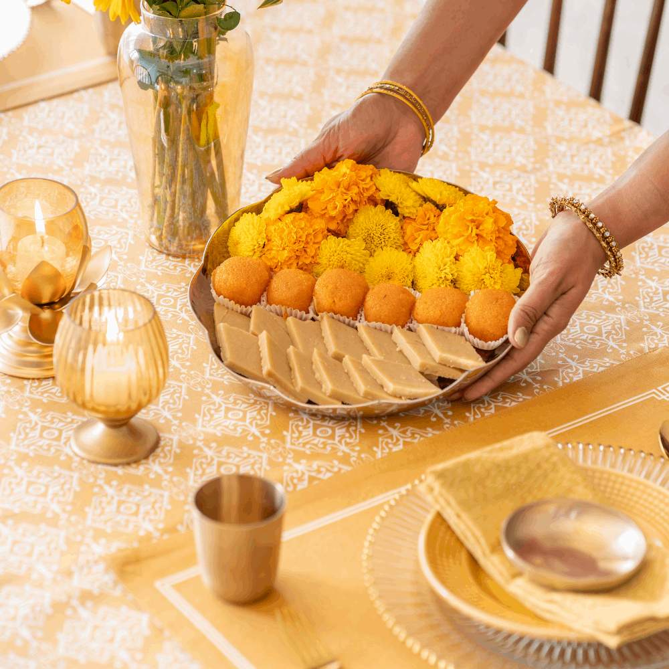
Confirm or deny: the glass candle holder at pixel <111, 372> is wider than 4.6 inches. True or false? false
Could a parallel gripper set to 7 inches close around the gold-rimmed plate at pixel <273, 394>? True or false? false
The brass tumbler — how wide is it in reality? Best guess: 2.2 inches.
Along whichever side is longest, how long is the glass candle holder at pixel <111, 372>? I make the glass candle holder at pixel <111, 372> about 5.1 inches.
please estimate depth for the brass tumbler Maybe 31.3 inches.
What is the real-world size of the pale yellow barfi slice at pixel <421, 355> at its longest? 2.6 inches or so.
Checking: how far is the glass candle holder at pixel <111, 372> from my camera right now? 35.7 inches.
